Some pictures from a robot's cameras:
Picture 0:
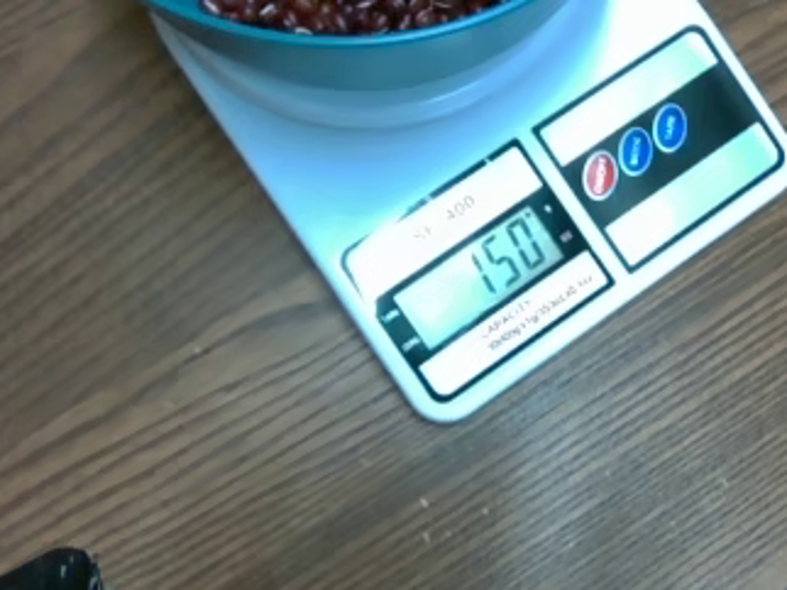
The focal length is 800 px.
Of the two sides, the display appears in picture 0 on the right.
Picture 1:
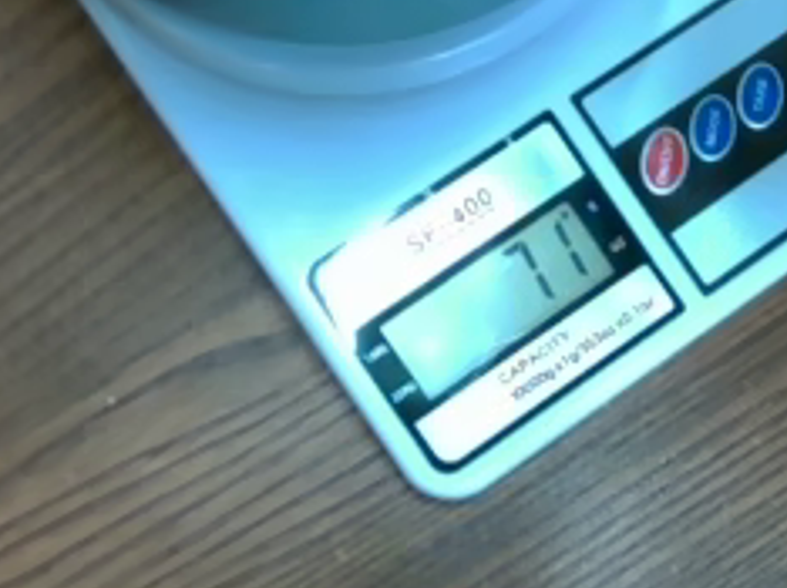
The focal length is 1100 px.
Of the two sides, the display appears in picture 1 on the right.
